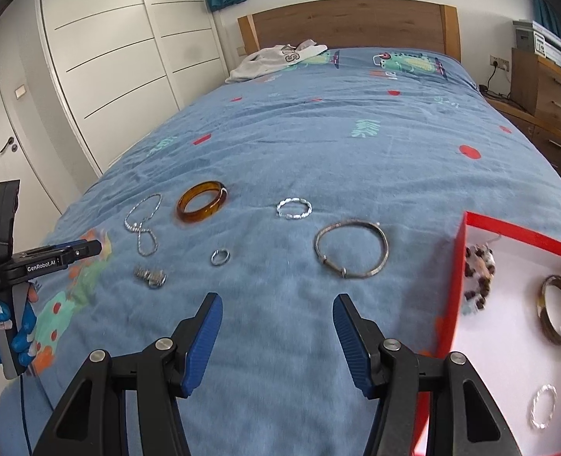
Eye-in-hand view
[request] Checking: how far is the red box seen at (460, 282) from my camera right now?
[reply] about 13.3cm
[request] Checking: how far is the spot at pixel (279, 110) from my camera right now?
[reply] about 53.7cm
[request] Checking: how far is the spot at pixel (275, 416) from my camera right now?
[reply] about 12.4cm
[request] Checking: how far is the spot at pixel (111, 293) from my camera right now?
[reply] about 24.0cm
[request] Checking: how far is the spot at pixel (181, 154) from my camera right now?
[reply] about 46.3cm
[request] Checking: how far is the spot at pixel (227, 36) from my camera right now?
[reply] about 147.1cm
